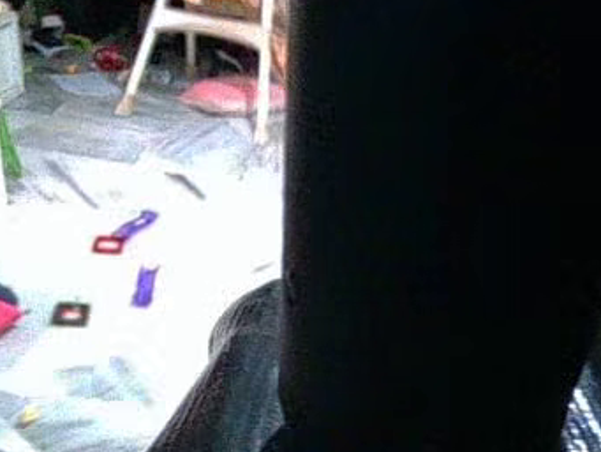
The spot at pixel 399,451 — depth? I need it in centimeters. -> 5.7 centimeters
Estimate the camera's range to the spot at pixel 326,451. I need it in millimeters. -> 60 millimeters
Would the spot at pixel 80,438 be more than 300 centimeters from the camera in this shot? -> no
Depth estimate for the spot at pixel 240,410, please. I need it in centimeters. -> 6.2 centimeters
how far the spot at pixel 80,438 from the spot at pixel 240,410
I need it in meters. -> 1.302 meters
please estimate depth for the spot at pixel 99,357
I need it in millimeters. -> 1447 millimeters
